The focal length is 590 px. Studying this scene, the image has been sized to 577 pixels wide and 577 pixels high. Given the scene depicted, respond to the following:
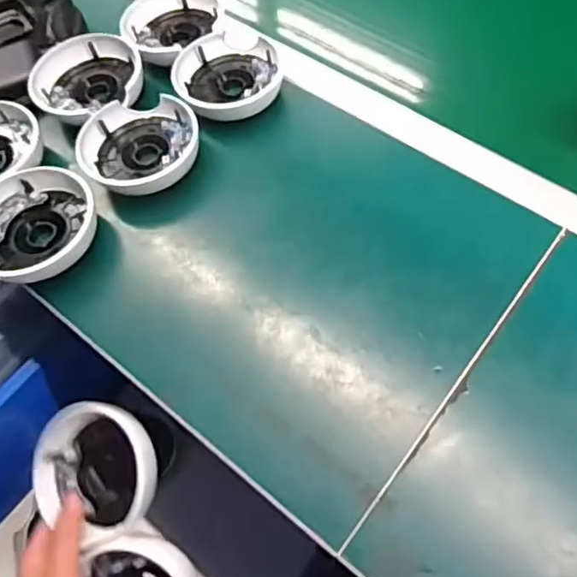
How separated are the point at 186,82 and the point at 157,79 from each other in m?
0.074

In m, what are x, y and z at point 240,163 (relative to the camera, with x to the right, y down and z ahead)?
(-0.050, -0.133, 0.629)

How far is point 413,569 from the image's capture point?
431 mm

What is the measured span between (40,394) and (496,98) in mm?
772

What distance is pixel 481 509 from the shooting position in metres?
0.446

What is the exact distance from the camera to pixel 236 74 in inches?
26.13

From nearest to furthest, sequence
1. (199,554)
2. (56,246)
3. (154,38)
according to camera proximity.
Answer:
(56,246)
(154,38)
(199,554)

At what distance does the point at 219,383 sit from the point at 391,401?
0.486 feet

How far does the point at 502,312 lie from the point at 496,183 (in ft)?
0.471

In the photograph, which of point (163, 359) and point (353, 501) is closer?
point (353, 501)

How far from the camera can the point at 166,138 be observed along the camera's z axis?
0.626 meters

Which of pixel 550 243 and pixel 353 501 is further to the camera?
pixel 550 243

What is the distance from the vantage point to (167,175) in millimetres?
599

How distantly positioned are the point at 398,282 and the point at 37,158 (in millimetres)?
390

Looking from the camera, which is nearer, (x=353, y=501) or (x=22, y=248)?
(x=353, y=501)

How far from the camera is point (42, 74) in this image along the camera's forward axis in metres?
0.669

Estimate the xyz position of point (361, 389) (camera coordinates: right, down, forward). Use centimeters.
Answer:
(6.3, 8.5, 50.2)

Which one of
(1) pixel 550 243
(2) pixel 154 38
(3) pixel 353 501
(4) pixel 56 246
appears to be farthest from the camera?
(2) pixel 154 38

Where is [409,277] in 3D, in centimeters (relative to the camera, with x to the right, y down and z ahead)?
(11.2, -1.0, 53.8)

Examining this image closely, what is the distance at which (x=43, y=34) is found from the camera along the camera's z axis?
73.7 centimetres

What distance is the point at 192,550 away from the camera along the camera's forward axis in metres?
0.804

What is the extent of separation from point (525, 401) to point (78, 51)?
1.965 feet

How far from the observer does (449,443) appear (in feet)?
1.540
